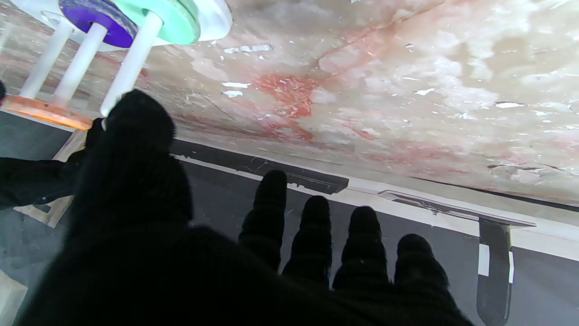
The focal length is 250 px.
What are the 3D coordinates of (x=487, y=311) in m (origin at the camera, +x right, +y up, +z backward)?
(0.354, -0.276, -0.440)

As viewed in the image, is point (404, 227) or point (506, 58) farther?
point (404, 227)

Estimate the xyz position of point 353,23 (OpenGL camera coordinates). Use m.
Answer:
(0.039, 0.084, -0.153)

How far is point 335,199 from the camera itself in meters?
0.582

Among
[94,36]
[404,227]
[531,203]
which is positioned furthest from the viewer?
[404,227]

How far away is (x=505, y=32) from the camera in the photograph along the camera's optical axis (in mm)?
131

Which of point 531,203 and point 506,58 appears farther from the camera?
point 531,203

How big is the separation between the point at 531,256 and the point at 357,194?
0.335m

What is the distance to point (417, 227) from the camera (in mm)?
517

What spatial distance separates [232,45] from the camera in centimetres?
21.1

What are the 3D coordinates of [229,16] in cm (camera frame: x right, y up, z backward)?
(-4.3, 9.9, -17.0)

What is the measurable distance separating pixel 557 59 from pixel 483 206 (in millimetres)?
390

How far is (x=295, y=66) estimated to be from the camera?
0.216 metres

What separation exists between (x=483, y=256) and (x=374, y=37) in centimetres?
51.8

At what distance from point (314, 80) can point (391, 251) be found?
431 mm

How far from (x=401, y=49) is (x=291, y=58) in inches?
3.36

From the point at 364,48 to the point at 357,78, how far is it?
3.7 cm

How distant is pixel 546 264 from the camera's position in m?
0.444

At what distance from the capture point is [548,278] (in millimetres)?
436

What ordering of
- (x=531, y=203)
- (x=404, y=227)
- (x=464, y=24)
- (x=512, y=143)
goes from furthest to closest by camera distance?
(x=404, y=227) → (x=531, y=203) → (x=512, y=143) → (x=464, y=24)

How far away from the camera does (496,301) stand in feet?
1.450

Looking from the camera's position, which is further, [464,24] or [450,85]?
[450,85]

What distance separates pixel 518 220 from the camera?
45.2 cm
